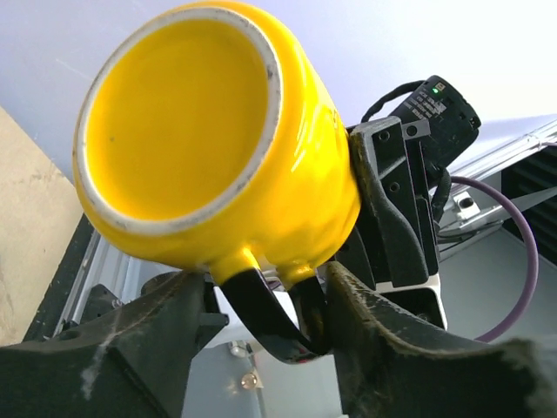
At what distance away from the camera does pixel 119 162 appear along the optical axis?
4.15 inches

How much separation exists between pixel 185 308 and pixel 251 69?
81 mm

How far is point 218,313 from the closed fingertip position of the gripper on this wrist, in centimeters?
23.2

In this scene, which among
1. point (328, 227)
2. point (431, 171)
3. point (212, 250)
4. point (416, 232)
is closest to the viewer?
point (212, 250)

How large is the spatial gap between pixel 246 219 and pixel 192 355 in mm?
69

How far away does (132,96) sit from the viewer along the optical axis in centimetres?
11.0

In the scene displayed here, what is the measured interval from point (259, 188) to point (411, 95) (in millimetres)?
220

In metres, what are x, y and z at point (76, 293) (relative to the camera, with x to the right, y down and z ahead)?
(-0.252, 0.099, 0.408)

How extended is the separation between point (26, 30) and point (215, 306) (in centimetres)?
43.4

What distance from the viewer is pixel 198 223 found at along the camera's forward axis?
8.9 centimetres

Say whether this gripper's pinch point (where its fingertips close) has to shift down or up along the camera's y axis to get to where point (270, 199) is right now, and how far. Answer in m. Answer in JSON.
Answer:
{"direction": "up", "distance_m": 0.028}

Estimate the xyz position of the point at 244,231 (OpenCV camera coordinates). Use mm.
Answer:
(-10, 5, 94)

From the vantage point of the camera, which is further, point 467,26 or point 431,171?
point 467,26

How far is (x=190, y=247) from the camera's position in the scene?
9.3cm

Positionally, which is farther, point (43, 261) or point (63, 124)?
point (63, 124)

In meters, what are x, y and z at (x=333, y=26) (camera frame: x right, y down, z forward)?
(0.080, -0.291, 0.528)

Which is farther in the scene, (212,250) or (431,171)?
(431,171)

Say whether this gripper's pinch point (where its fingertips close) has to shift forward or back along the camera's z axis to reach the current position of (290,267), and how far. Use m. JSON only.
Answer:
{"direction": "back", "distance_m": 0.028}

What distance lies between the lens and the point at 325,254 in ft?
0.425

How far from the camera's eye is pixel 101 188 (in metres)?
0.100

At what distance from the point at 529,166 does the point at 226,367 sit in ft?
9.964

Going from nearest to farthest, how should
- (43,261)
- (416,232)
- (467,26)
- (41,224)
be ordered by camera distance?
(416,232), (43,261), (41,224), (467,26)

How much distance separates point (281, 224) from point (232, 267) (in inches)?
0.76

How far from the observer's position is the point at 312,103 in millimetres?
94

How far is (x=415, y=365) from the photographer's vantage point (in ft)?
0.167

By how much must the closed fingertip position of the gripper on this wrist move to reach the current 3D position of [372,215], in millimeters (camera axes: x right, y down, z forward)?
(52, -23, 15)

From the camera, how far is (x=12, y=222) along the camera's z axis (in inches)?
14.32
